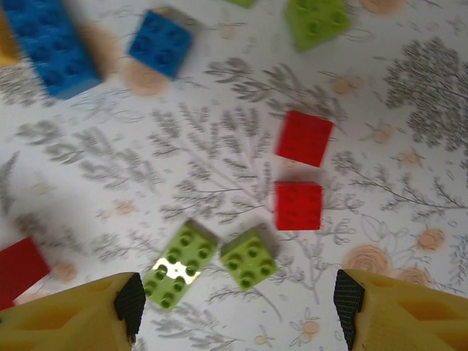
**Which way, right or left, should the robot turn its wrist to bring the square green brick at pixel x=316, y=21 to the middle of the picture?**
right

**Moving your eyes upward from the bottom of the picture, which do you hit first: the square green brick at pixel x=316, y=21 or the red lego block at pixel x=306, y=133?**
the red lego block

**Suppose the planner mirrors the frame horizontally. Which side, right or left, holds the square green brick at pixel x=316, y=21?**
left

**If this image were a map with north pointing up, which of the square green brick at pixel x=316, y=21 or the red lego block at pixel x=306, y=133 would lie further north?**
the square green brick

